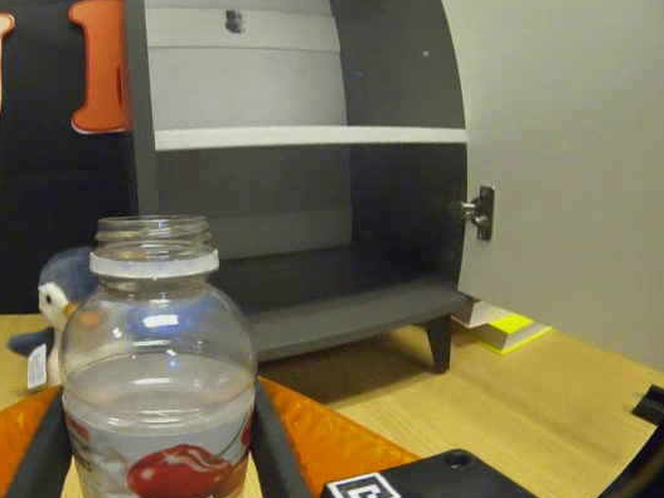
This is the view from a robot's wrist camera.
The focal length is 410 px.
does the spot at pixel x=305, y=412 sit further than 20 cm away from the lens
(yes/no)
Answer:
No.
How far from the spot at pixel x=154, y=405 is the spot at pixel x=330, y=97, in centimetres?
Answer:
66.0 cm.
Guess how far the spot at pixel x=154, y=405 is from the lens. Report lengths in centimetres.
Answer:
9.5 cm.
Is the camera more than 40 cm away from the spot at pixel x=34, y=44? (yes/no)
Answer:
Yes.
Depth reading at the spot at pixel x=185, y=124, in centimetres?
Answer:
55.4 cm.
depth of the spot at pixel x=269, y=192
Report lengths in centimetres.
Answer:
61.6 cm.
